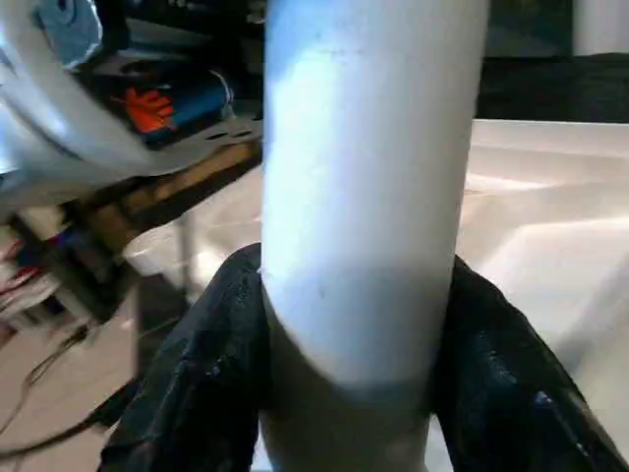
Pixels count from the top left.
If I'm looking through this camera, how far away is the leg at (364, 196)?
Options: 3.2 cm | 6.8 cm | 4.7 cm
-> 6.8 cm
Which object has the greater depth, pixel (407, 156) or pixel (289, 448)?
Options: pixel (407, 156) | pixel (289, 448)
-> pixel (289, 448)
What is the distance between the leg at (364, 196) and pixel (346, 322), measured point to point?
Options: 4.2 cm | 2.4 cm
-> 2.4 cm
Judging from the image, how far is pixel (466, 286) from pixel (433, 271)?
-> 1.5 cm
Where along the depth axis is pixel (278, 234), counting from the camera?
Options: 4.1 cm | 7.7 cm
-> 7.7 cm
How much is the distance from pixel (278, 234) to pixel (289, 448)?
Options: 6.9 cm | 3.5 cm | 4.9 cm
-> 4.9 cm
distance camera pixel (486, 404)
Options: 6.7 cm | 14.7 cm
-> 6.7 cm
